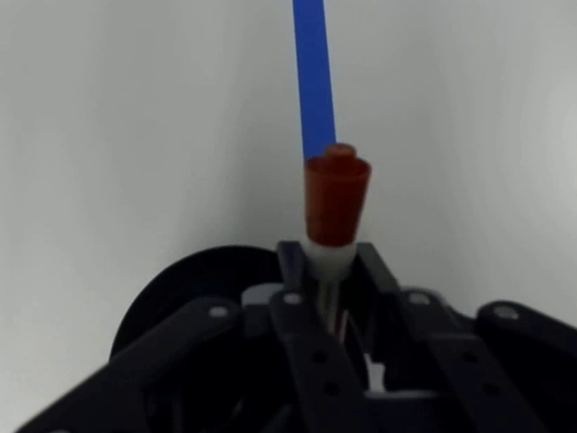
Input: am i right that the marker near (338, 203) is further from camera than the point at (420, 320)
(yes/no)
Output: Yes.
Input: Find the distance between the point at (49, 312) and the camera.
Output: 26.0 cm.
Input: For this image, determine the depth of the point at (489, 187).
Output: 37.6 cm.
